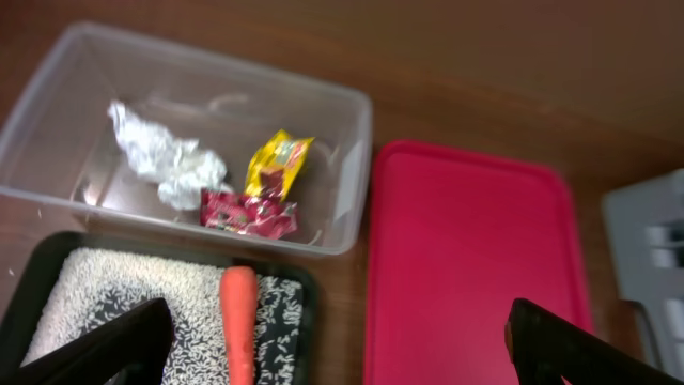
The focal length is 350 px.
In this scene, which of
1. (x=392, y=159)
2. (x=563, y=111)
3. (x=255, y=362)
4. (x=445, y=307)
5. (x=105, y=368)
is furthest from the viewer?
(x=563, y=111)

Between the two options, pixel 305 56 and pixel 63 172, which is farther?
pixel 305 56

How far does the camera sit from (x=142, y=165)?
1.225 ft

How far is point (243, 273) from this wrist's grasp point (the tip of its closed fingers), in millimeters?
276

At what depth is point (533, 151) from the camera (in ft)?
1.779

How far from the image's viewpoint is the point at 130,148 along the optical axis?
36.8cm

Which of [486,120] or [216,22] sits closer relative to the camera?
[216,22]

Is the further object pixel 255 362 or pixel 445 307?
pixel 445 307

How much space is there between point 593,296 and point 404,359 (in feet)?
0.960

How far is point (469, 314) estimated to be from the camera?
0.425 meters

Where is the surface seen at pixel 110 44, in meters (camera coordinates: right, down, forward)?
(-0.238, -0.153, 0.352)

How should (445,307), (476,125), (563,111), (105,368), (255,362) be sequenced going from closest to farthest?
(105,368) → (255,362) → (445,307) → (476,125) → (563,111)

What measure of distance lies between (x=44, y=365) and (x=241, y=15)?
54.2 cm

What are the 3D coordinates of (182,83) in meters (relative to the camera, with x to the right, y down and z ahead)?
(-0.184, -0.126, 0.395)

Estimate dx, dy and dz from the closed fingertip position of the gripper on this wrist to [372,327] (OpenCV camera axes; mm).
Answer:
(35, 119, 300)

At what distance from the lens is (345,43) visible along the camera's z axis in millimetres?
527

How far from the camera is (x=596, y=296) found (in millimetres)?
475

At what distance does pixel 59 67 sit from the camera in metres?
0.331

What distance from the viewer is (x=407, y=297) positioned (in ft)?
1.363

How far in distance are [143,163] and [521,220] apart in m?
0.487

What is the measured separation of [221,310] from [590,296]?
48.0 cm

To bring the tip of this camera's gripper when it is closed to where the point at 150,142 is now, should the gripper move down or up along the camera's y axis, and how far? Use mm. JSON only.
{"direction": "up", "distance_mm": 86}

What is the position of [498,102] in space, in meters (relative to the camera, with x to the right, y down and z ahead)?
(0.254, -0.149, 0.562)

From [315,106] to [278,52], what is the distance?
0.497 feet

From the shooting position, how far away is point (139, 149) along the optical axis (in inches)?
14.38

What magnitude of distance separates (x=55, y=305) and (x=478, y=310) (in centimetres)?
46.2

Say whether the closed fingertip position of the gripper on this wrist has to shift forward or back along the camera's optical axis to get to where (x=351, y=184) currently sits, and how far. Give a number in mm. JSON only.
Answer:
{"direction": "forward", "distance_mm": 278}
